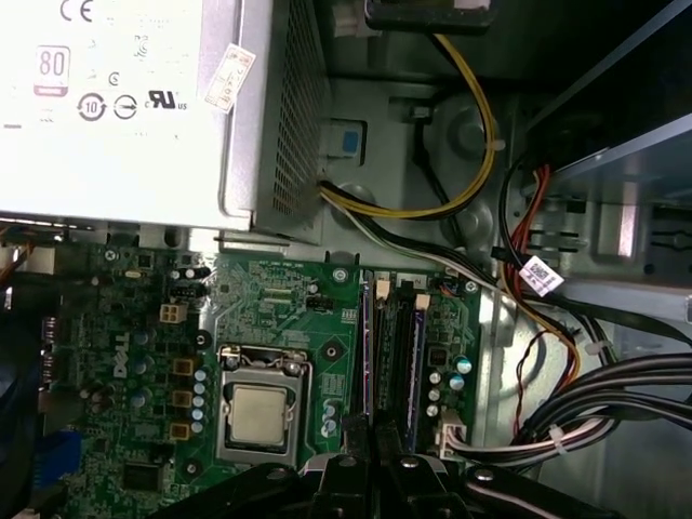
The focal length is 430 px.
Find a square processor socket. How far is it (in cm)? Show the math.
Pixel: (257, 408)
Opposite edges: (256, 443), (259, 386)
Span in the image = √((259 - 256)² + (443 - 386)²) = 57 px
Actual span ≈ 3.2 cm
Distance from the camera = focal length × actual span / span in the image = 430 × 3.2 / 57 = 24.1 cm
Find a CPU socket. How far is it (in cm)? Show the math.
Pixel: (265, 381)
Opposite edges: (220, 404), (308, 407)
Span in the image = √((308 - 220)² + (407 - 404)²) = 88 px
Actual span ≈ 4.9 cm
Distance from the camera = focal length × actual span / span in the image = 430 × 4.9 / 88 = 23.9 cm
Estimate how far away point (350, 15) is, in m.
0.16
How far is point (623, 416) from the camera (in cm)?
16.6
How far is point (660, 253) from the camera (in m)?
0.24
